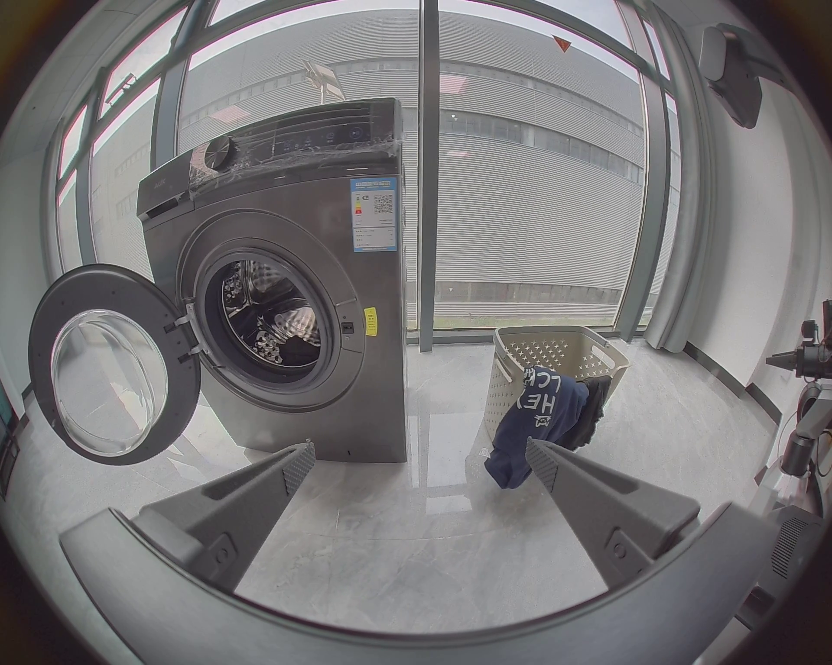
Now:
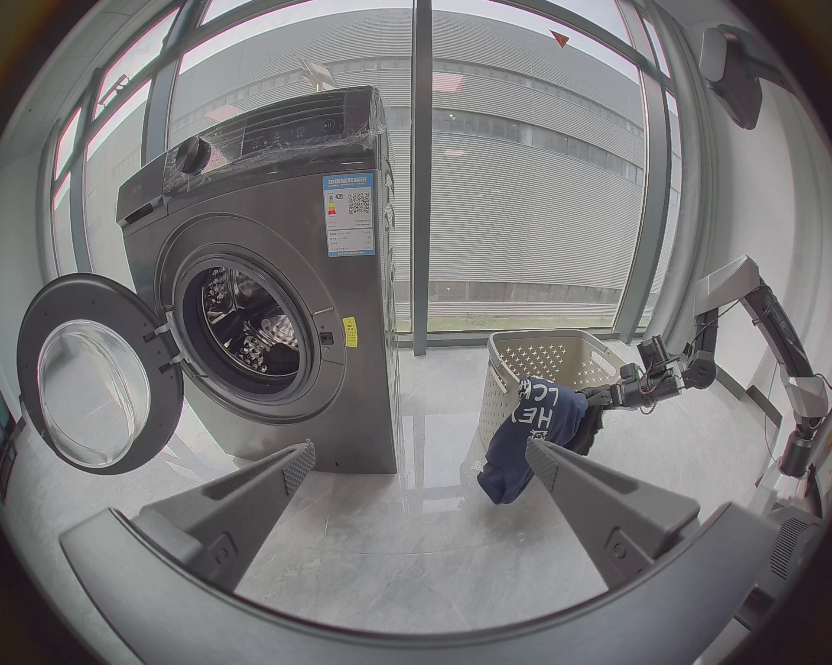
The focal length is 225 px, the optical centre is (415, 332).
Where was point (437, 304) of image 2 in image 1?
[440, 304]
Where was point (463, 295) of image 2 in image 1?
[466, 295]
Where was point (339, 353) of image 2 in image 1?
[359, 342]
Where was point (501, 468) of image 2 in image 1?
[507, 453]
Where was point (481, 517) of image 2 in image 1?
[487, 504]
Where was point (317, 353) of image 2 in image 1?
[338, 341]
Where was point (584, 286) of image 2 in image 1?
[585, 285]
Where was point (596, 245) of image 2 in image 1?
[597, 245]
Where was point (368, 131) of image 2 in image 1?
[393, 140]
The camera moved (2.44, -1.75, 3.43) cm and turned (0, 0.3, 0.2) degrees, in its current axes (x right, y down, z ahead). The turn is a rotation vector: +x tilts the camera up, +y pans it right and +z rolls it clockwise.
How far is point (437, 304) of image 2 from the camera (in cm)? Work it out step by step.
Match in image 1: (440, 304)
Lens distortion: small
Corrected for the turn = (440, 304) rotated by (0, -0.3, -0.2) degrees = (439, 304)
Shift in x = 439 - 437 = 2 px, too small to triangulate
Depth by eye ≈ 121.9 cm
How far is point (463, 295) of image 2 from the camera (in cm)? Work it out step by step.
Match in image 1: (466, 295)
Lens distortion: small
Corrected for the turn = (466, 295) rotated by (0, -0.3, -0.2) degrees = (465, 295)
Shift in x = 465 - 463 = 2 px, too small to triangulate
Depth by eye ≈ 120.4 cm
